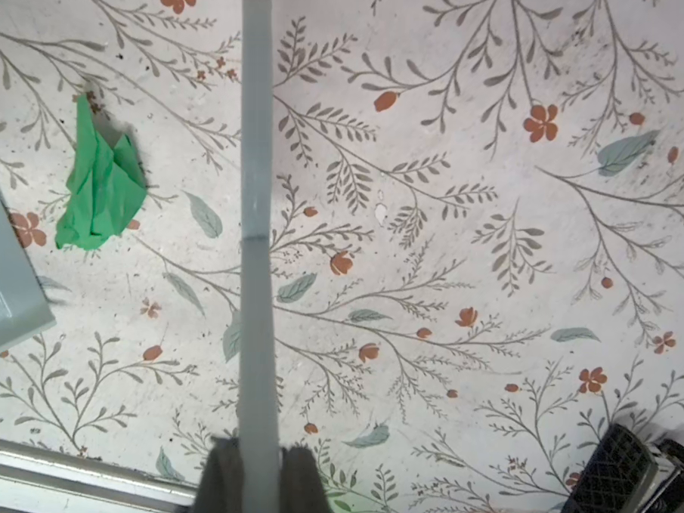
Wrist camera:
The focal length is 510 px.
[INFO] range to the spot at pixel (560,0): 9in
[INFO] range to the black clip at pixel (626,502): 14in
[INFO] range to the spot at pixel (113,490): 12in
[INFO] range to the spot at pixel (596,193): 11in
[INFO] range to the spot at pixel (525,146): 10in
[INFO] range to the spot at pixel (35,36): 7in
